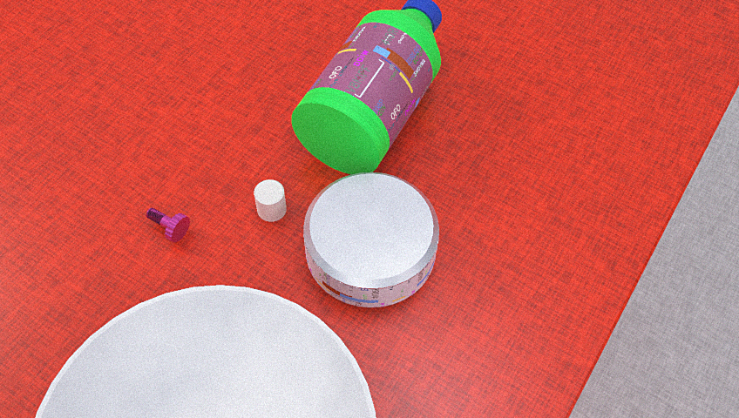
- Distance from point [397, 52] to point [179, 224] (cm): 18.3 cm
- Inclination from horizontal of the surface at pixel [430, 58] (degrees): 63 deg
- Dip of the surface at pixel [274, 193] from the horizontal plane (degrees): 0 deg
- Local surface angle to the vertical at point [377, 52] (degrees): 86 deg
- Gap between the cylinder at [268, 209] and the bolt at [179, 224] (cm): 4.4 cm
